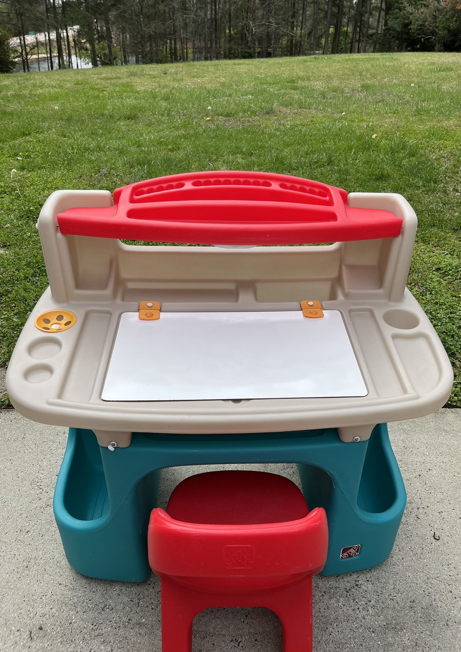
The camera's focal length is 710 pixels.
Query: Depth to the teal plastic pedestal, please.
Result: 4.4 ft.
Query: Is the plastic kids desk small enough across to fit a 7 ft opening? (yes/no)
Result: Yes.
Query: How far does the camera sit from the plastic kids desk?
Result: 4.7 ft.
Query: From the image, estimate how long the whiteboard surface really is.
Result: 1.6 ft.
Query: How long is the red storage lid near (229, 213)?
Result: 2.3 ft.
